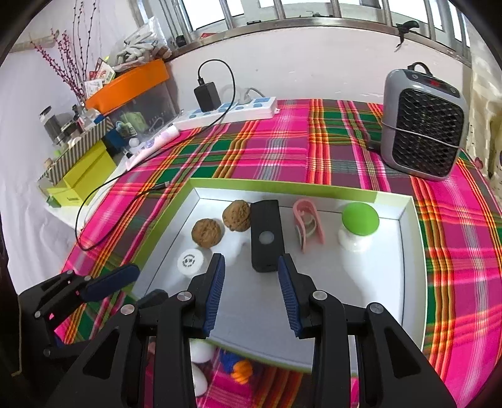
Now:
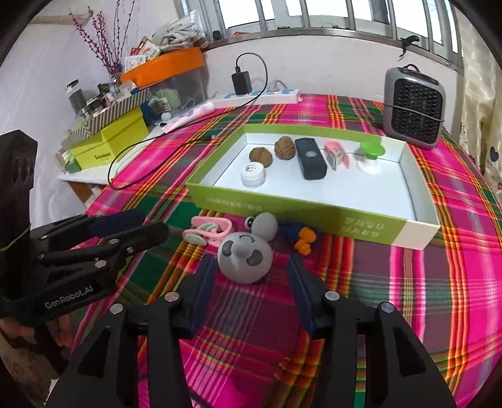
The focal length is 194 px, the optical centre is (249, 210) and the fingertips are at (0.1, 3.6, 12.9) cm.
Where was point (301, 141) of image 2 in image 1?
[257, 207]
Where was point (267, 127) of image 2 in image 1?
[219, 181]
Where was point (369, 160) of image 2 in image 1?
[353, 234]
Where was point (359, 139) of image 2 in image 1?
[342, 194]
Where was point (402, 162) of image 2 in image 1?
[402, 221]
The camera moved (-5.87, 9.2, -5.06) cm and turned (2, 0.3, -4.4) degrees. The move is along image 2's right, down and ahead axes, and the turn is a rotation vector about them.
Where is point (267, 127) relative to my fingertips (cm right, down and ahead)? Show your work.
Match in image 1: (219, 181)
Lens distortion: too large to triangulate
Depth: about 25.5 cm
Right of the camera: about 2.6 cm
Down from the camera: about -11.7 cm
From the fingertips = (right, down, depth) - fingertips = (2.6, -11.7, 25.5) - (0.1, 3.6, 12.9) = (2.5, -15.3, 12.6) cm
Would closing now pinch that exact spot? no
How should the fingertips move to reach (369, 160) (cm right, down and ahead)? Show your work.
Match in image 1: (353, 234)
Lens distortion: too large to triangulate
Depth: about 19.5 cm
Right of the camera: about 14.4 cm
Down from the camera: about -6.0 cm
From the fingertips = (right, down, depth) - fingertips = (14.4, -6.0, 19.5) - (0.1, 3.6, 12.9) = (14.3, -9.6, 6.6) cm
Would closing now pinch that exact spot? no
